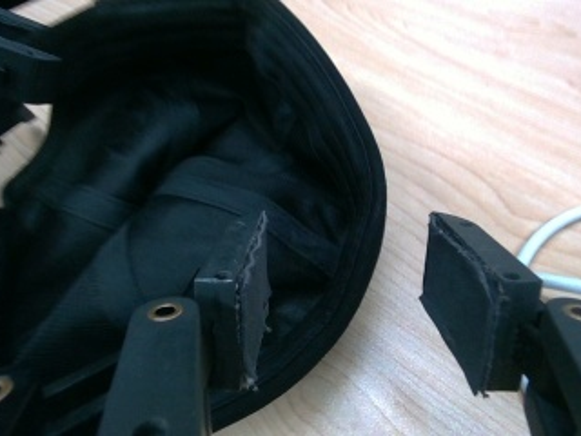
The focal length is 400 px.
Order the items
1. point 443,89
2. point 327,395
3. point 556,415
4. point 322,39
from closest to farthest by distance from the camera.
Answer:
point 556,415
point 327,395
point 443,89
point 322,39

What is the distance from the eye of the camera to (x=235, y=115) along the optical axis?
0.215 m

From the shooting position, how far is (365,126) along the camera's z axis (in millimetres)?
146

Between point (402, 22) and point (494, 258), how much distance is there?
0.260m

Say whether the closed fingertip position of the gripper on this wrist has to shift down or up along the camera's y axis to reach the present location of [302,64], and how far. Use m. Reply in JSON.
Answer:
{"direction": "up", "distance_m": 0.070}

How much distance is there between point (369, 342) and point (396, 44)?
208mm

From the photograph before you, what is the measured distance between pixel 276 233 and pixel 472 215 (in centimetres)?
9.3

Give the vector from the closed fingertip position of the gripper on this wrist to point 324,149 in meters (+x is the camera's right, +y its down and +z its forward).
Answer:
(-0.001, -0.035, 0.056)

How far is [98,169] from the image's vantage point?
19.9cm

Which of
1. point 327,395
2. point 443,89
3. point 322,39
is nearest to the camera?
point 327,395

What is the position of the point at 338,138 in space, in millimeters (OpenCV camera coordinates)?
(19, -31, 155)

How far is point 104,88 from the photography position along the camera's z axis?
208 millimetres

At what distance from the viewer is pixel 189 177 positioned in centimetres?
19.2

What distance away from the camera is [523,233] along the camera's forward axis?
17.0 centimetres

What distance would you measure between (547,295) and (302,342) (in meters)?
0.103

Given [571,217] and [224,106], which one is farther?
[224,106]

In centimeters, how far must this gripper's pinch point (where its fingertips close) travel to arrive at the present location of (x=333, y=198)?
6.5

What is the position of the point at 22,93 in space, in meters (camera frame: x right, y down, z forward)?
(-0.113, -0.053, 0.172)

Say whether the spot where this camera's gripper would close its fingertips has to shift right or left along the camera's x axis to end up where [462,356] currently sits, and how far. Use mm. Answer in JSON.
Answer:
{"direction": "right", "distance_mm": 21}

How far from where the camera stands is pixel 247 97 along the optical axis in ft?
0.699

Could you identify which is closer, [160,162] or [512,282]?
[512,282]

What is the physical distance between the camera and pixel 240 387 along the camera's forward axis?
0.247ft

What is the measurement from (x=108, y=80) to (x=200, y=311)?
177 millimetres

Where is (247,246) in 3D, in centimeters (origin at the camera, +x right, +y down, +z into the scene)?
(-0.9, 0.6, 8.6)

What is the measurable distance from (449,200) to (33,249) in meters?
0.196

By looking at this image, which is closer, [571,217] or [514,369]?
[514,369]

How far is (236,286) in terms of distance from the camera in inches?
2.86
